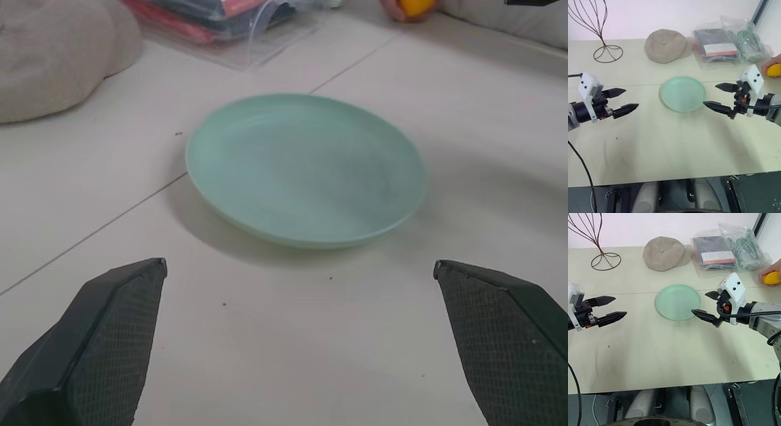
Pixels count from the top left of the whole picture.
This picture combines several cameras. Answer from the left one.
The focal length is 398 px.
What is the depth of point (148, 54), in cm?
47.7
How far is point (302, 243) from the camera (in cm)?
26.1
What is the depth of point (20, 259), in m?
0.257
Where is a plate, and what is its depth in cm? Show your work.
Location: (305, 165)
Opposite edges: (185, 155), (426, 188)
Apparent size = sqrt((426 - 185)^2 + (188 - 155)^2) = 243 px
Physical size: about 18.7 cm
Depth = focal length * physical size / apparent size = 398 * 18.7 / 243 = 30.6 cm
